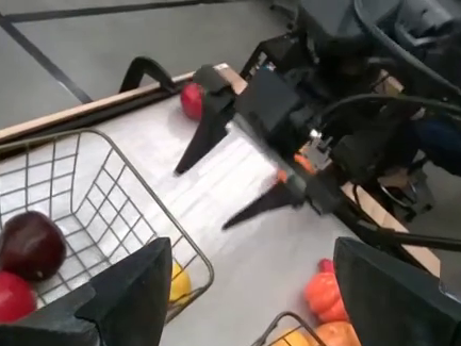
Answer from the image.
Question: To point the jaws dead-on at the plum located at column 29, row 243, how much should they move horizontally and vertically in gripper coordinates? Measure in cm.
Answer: 20 centimeters left and 11 centimeters down

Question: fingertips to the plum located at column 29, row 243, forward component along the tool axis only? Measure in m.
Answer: 0.21 meters

